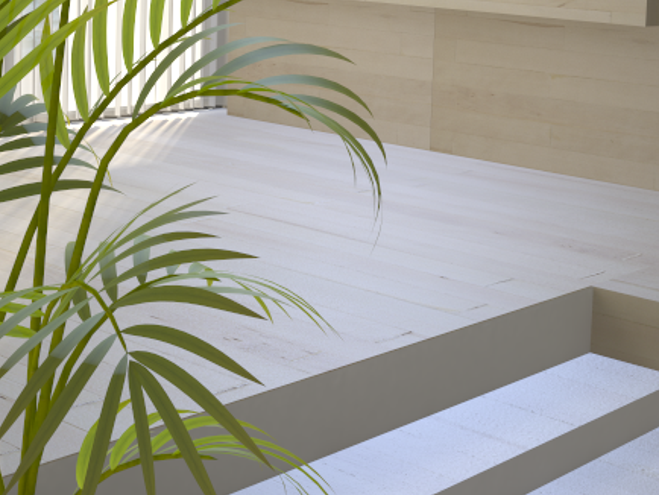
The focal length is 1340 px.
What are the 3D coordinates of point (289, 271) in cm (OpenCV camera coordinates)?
(-10, 6, 347)

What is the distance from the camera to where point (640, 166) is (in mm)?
4614

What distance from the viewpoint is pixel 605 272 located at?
349cm

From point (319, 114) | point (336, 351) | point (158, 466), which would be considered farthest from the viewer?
point (336, 351)

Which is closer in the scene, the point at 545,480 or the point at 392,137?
the point at 545,480

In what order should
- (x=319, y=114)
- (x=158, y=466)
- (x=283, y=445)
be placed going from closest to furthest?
(x=319, y=114), (x=158, y=466), (x=283, y=445)

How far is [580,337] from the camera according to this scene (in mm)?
3357

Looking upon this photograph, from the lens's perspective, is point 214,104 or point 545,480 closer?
point 545,480

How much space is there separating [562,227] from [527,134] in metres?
1.00

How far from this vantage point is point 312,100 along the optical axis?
1.27 meters

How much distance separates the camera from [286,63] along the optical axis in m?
5.80

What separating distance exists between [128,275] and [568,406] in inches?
79.8

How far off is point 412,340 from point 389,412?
156 millimetres

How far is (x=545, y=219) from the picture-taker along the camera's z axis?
13.5 ft

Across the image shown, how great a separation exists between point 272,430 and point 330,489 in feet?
0.51

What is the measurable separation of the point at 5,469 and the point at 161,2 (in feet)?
3.74

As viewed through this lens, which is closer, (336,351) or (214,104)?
(336,351)

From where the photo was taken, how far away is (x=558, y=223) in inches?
159

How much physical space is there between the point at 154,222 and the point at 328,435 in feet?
5.26

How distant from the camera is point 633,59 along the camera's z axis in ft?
15.0

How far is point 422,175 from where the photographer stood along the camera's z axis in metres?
4.79

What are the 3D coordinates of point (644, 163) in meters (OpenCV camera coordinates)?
(1.09, -0.28, 4.60)

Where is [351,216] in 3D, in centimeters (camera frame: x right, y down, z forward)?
(7, -9, 411)
